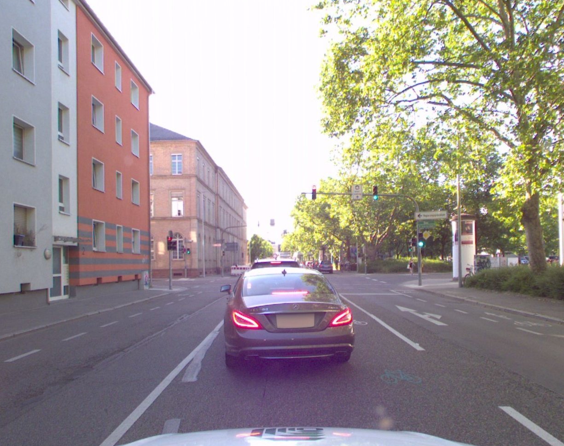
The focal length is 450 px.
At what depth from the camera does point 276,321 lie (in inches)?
224

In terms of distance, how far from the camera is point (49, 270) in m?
15.9

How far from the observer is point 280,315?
5.72 metres

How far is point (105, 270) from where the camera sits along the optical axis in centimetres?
2071

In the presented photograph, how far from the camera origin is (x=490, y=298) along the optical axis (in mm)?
16625

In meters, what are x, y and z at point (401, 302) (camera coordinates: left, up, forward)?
(-4.39, -2.91, 16.38)

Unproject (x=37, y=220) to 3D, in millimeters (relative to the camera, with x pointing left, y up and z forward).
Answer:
(8384, 62, 15349)

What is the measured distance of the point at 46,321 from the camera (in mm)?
12046

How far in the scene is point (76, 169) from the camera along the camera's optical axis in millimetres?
18506

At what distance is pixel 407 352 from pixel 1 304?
40.3 ft

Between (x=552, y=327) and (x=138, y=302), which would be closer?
(x=552, y=327)

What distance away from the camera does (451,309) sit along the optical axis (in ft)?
45.5

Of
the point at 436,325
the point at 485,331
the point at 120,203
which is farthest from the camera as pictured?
the point at 120,203

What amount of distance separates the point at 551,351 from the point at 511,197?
1204 cm

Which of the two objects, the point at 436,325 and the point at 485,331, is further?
the point at 436,325

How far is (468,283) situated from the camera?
2164 centimetres

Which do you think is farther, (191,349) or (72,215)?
(72,215)

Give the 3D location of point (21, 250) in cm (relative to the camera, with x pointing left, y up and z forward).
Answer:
(837, -90, 1427)

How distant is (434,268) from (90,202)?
37.5 m

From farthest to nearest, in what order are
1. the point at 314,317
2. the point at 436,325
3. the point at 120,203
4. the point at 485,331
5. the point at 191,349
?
the point at 120,203 → the point at 436,325 → the point at 485,331 → the point at 191,349 → the point at 314,317

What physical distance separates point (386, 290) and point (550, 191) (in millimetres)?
8325

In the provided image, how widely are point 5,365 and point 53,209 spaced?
1072cm

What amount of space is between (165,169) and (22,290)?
31.7 meters
